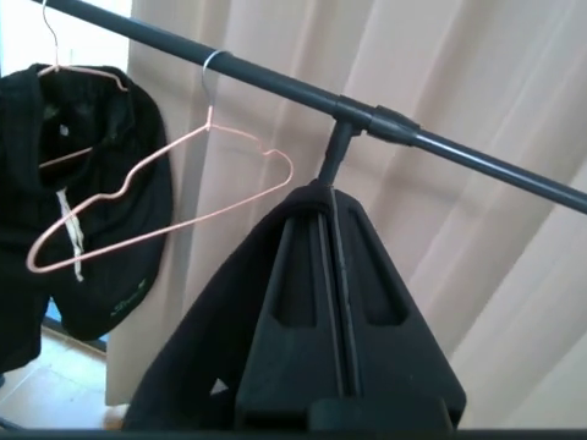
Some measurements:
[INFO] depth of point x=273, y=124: 72.3 cm.
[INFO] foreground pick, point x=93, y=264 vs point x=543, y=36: Point x=543, y=36.
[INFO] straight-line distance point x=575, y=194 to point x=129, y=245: 69.4 cm.
